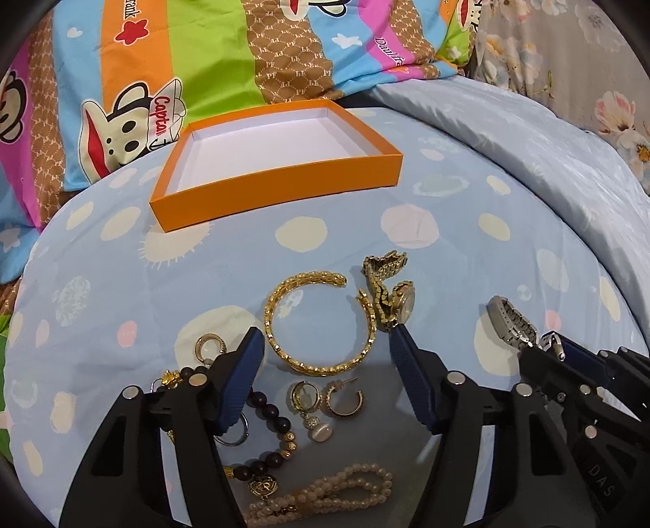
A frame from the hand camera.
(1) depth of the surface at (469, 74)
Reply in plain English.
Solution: The range from the camera to the surface at (469, 74) is 0.676 metres.
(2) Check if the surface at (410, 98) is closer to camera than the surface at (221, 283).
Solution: No.
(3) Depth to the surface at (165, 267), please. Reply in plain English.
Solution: The image puts the surface at (165, 267) at a depth of 0.151 metres.
